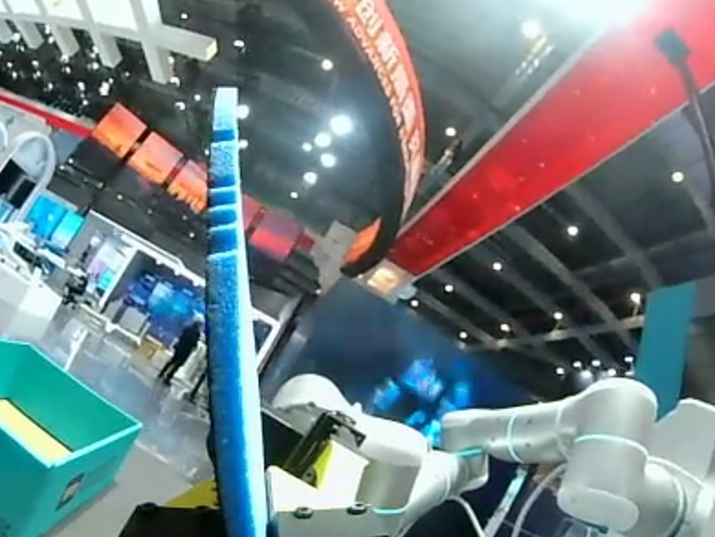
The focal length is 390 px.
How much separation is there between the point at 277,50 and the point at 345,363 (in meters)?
4.401

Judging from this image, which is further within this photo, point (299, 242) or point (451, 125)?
point (299, 242)

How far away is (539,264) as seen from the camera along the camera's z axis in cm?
599.9

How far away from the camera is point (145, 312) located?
239.80 inches

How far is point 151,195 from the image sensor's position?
646.7 cm

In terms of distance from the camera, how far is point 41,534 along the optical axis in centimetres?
26.3

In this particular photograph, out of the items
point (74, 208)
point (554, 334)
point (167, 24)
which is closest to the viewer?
point (167, 24)

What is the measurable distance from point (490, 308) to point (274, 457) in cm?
789.6

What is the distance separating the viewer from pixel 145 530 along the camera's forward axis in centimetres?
6.0

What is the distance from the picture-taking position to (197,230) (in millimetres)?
6738

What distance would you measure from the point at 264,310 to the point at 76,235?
386.9cm

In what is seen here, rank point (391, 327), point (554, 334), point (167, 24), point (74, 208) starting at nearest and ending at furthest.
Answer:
1. point (391, 327)
2. point (167, 24)
3. point (74, 208)
4. point (554, 334)

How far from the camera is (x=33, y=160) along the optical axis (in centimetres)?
446.6

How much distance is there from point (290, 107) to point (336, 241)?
2771 millimetres

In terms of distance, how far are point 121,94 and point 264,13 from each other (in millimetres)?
3899

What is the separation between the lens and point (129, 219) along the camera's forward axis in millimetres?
6223

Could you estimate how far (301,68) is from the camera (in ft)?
15.931

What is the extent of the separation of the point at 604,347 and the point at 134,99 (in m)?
10.372

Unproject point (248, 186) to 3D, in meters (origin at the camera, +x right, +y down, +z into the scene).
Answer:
(-2.110, -1.691, 7.451)

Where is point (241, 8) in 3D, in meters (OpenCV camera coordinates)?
(-1.289, -3.569, 4.200)

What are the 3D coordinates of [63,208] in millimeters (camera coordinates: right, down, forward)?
(-5244, -1347, 5581)

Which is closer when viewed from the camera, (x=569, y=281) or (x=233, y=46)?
(x=233, y=46)
